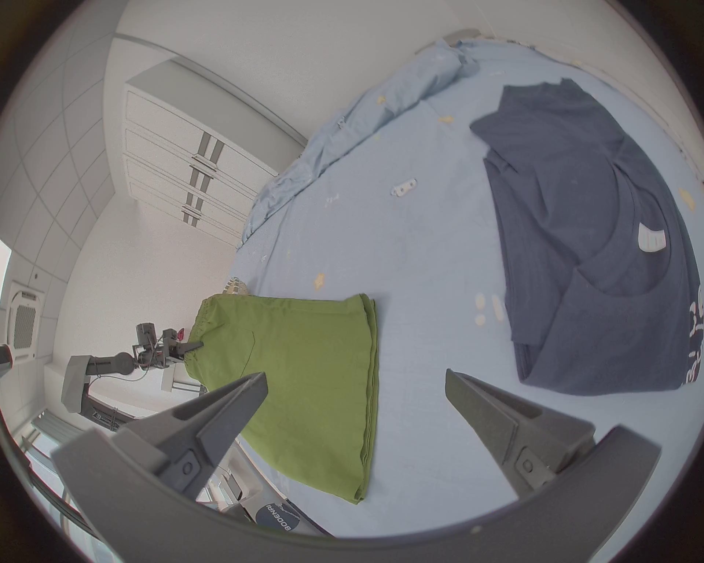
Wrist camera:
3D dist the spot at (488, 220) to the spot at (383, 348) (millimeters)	201
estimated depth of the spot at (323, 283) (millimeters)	364
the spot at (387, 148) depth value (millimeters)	403
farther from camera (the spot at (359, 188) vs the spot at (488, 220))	spot at (359, 188)
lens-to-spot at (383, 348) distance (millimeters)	226
